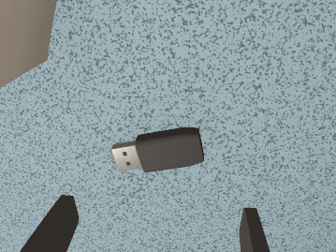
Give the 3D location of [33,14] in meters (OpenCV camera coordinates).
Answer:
(-0.048, -0.040, 0.090)

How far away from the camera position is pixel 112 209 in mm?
150

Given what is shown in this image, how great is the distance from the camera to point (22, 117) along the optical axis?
13.0cm

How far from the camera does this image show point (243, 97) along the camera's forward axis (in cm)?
11.5

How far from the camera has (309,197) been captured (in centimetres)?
13.4

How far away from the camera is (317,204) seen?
136 mm

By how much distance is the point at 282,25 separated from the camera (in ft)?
0.328

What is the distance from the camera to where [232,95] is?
11.5 centimetres

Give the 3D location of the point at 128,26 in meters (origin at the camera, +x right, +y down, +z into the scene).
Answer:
(-0.016, -0.039, 0.107)

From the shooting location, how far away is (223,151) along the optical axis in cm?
12.7
